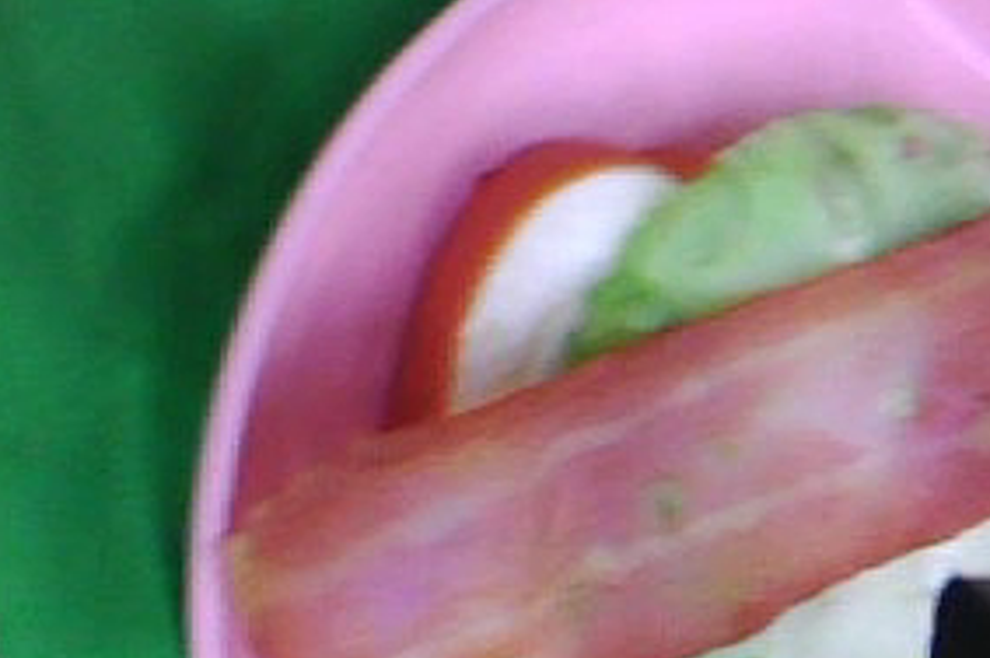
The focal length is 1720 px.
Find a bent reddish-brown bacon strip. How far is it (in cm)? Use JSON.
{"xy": [508, 558], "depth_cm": 22.1}
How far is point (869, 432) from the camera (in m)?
0.245
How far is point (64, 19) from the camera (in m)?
0.234
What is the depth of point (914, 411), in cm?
24.6
